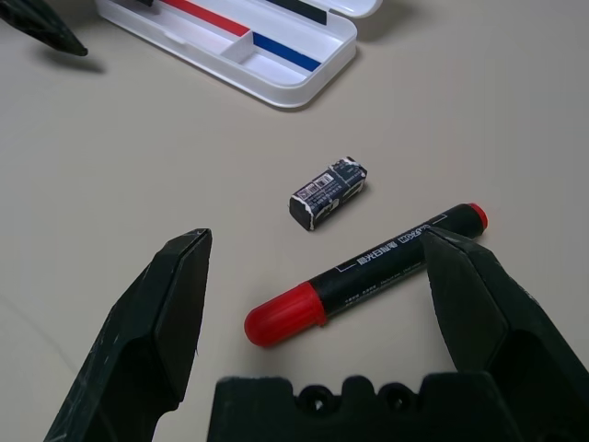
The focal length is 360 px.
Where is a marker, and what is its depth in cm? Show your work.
Position in the image: (359, 278)
Opposite edges: (247, 336), (486, 216)
Size in pixels = sqrt((486 - 247)^2 + (336 - 216)^2) = 267 px
Actual size: about 12.1 cm
Distance from the camera = focal length * actual size / size in pixels = 360 * 12.1 / 267 = 16.3 cm
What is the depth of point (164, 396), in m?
0.083
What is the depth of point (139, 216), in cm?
18.5
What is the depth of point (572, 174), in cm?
19.8
